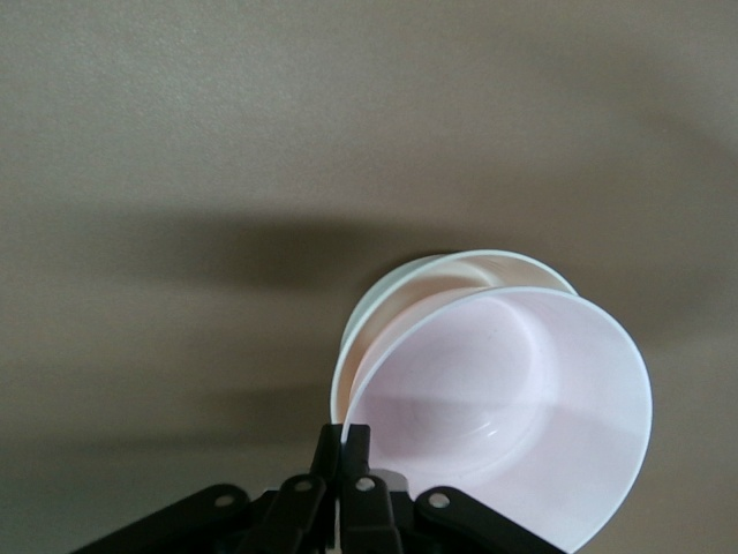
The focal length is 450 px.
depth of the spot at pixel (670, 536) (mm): 316
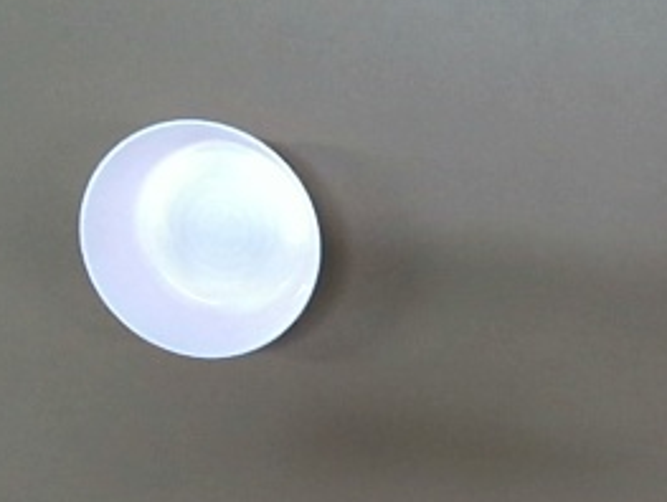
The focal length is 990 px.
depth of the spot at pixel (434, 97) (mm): 521
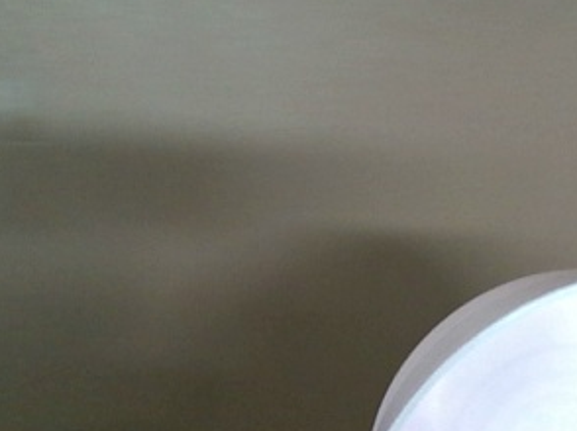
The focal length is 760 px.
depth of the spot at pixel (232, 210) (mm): 280
